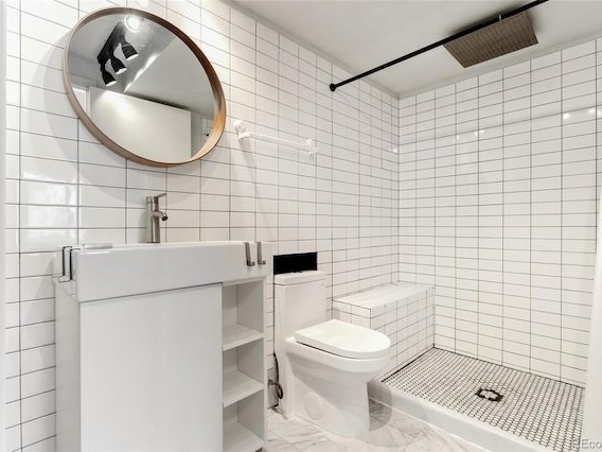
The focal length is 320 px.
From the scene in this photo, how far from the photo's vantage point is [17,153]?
113cm

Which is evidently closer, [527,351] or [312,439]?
[312,439]

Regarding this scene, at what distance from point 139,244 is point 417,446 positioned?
1.67 meters

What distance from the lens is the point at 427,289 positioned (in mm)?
2670

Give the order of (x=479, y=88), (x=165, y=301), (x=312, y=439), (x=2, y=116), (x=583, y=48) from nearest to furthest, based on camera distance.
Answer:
1. (x=2, y=116)
2. (x=165, y=301)
3. (x=312, y=439)
4. (x=583, y=48)
5. (x=479, y=88)

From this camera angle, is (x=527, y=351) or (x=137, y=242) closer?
(x=137, y=242)

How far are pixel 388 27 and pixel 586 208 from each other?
1718 mm

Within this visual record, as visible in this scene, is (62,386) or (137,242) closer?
(62,386)

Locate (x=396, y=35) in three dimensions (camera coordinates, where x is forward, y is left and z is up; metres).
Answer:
(2.07, -0.63, 1.25)

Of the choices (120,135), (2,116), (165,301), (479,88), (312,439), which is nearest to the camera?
(2,116)

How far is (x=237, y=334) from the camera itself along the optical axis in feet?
4.85

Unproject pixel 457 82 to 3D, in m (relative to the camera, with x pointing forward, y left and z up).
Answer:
(2.60, -1.28, 1.18)

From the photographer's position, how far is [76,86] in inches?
48.9

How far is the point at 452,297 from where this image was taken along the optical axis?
2619 mm

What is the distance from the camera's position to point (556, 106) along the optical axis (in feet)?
7.07

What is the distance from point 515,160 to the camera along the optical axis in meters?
2.33

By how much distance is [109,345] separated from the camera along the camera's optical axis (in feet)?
3.24

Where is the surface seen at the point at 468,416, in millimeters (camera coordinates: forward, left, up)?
(1698, -901, -1021)

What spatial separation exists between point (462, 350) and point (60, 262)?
2.74 metres

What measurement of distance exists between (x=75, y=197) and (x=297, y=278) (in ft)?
3.78

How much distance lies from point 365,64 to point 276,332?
6.72 feet

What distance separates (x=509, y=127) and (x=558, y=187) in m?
0.55

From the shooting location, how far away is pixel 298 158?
208 cm
